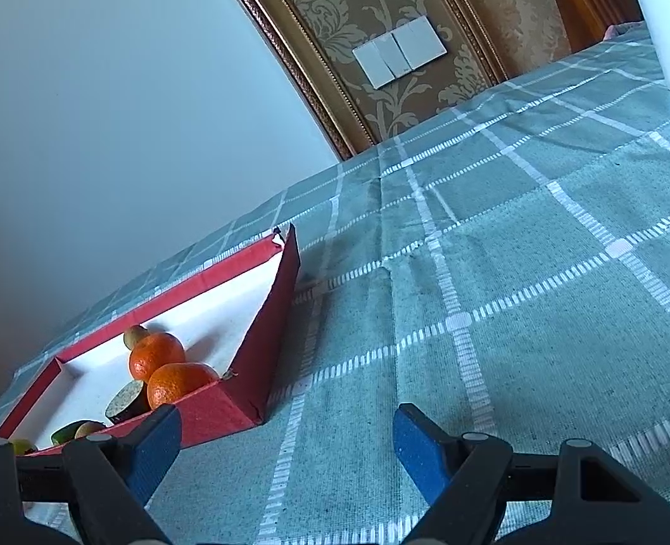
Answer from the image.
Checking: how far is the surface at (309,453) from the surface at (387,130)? 78.5 centimetres
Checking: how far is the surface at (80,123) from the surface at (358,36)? 58.7 centimetres
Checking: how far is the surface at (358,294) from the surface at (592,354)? 16.5 centimetres
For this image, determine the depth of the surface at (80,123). 84.9 centimetres
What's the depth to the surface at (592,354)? 16.2 centimetres
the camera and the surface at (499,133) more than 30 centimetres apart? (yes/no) yes
